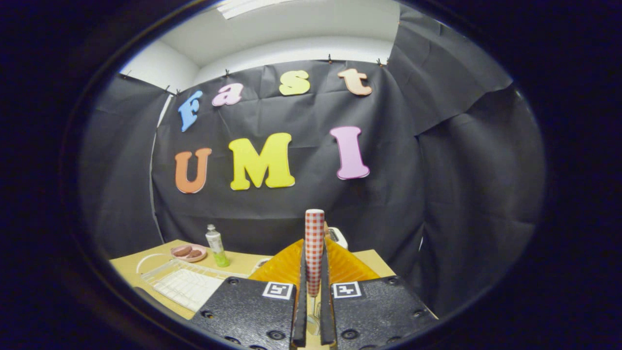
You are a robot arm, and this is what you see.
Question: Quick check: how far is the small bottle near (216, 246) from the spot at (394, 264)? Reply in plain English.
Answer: distance from the small bottle near (216, 246) to the spot at (394, 264) is roughly 950 millimeters

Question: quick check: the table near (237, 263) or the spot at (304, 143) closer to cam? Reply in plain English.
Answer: In the depth comparison of the table near (237, 263) and the spot at (304, 143), the closer one is the table near (237, 263).

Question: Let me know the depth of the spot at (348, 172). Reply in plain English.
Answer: From the lens, the spot at (348, 172) is about 741 millimeters away.

